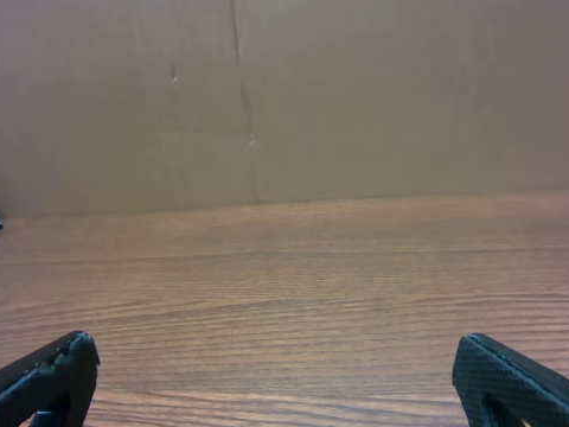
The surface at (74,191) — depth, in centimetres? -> The depth is 66.8 cm.
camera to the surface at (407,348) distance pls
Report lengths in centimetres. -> It's about 33.5 cm away.
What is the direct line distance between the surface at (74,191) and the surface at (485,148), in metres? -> About 0.680 m apart.
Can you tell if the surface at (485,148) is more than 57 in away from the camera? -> no
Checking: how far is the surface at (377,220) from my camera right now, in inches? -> Depth: 22.0 in.
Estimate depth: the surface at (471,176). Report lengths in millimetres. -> It's about 596 mm away.
